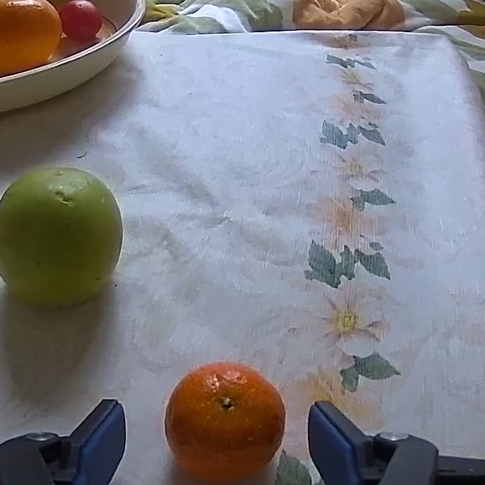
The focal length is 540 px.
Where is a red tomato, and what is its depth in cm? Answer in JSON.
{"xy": [80, 17], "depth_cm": 31.7}
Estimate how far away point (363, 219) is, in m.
0.239
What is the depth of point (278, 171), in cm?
25.7
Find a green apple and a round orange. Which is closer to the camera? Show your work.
Green apple: at (56, 231), depth ≈ 17.6 cm
Round orange: at (223, 412), depth ≈ 14.7 cm
Depths: 14.7 < 17.6
Closer: round orange
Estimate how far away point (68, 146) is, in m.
0.263
